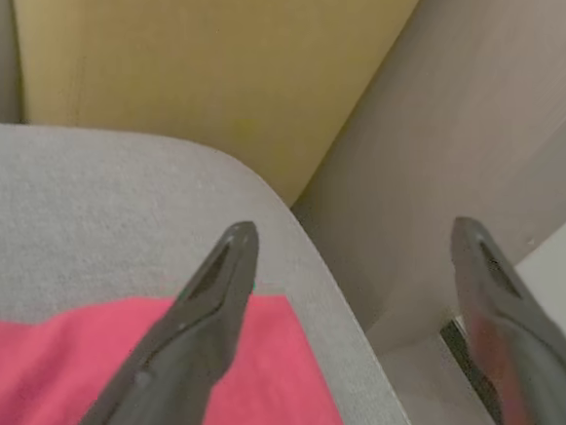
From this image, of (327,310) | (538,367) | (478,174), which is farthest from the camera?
(478,174)

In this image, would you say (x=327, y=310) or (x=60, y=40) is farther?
(x=60, y=40)

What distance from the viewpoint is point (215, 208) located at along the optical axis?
0.32 meters

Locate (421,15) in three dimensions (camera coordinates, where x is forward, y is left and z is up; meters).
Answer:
(0.476, -0.142, 0.205)

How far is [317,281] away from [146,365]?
0.24m

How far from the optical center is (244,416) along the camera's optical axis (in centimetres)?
22.4

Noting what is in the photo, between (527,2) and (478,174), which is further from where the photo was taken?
(478,174)

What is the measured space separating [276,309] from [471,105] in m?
0.29

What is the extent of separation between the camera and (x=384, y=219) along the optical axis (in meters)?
0.57

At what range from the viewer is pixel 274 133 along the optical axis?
480 millimetres

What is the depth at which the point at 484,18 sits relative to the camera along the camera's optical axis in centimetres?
41.6

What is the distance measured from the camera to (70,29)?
1.269ft

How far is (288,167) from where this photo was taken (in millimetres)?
535

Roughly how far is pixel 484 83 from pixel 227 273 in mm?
409

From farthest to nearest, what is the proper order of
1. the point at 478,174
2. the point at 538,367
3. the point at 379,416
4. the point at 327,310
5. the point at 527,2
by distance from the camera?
1. the point at 478,174
2. the point at 527,2
3. the point at 327,310
4. the point at 379,416
5. the point at 538,367

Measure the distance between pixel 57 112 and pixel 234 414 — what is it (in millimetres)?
327

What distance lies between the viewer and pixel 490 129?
425 millimetres

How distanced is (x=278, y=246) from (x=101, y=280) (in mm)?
111

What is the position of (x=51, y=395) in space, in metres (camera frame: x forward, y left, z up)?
(0.199, 0.089, -0.071)

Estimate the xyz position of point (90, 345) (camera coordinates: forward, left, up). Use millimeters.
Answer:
(215, 80, -56)

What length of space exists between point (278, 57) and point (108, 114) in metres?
0.15

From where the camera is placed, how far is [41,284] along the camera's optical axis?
230 millimetres

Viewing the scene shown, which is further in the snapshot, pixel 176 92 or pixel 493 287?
pixel 176 92
